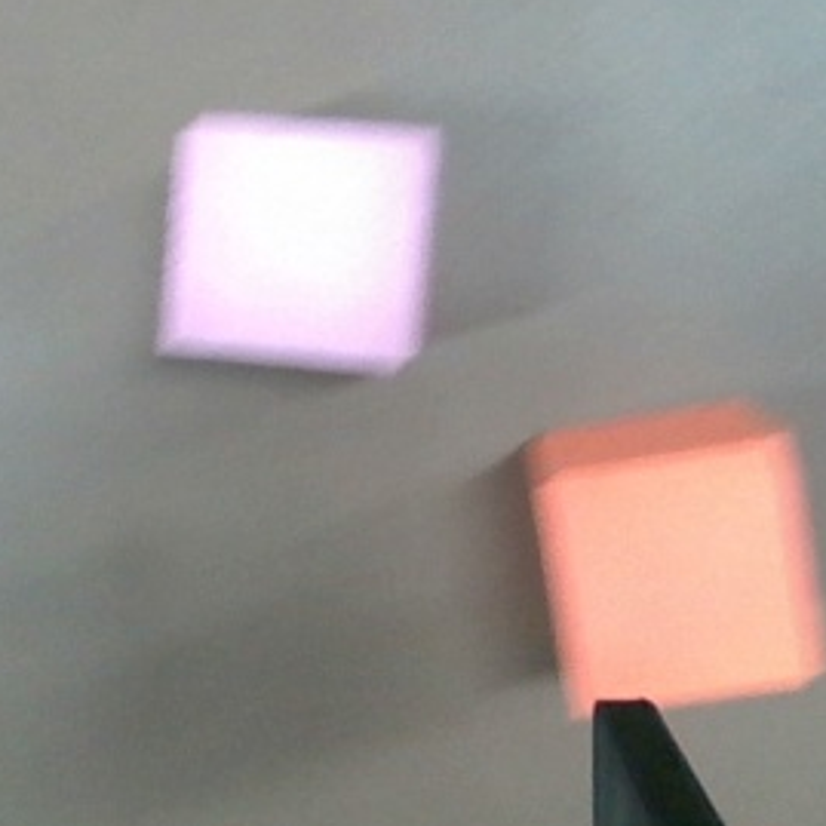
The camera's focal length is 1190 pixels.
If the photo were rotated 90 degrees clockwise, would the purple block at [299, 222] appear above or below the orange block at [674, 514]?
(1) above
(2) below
(1)
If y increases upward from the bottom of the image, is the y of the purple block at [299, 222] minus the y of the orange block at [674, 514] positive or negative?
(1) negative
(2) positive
(2)
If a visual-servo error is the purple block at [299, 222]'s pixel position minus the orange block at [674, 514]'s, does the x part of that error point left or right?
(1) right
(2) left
(2)
